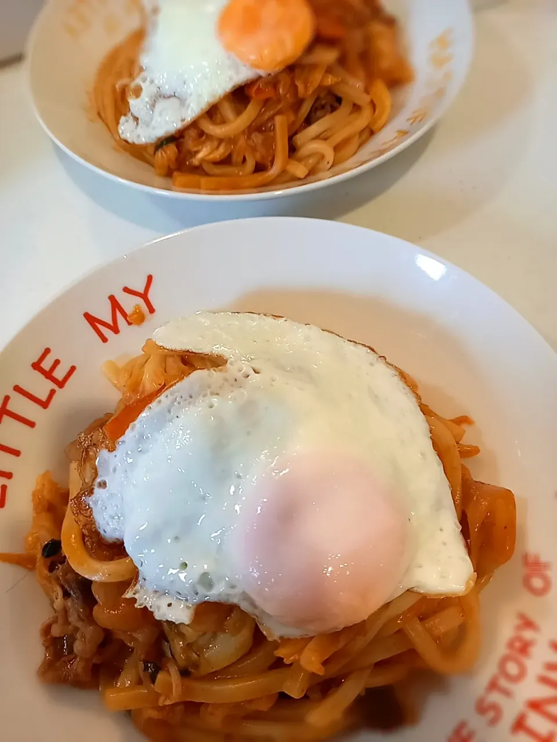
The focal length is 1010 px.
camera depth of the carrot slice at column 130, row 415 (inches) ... 12.5
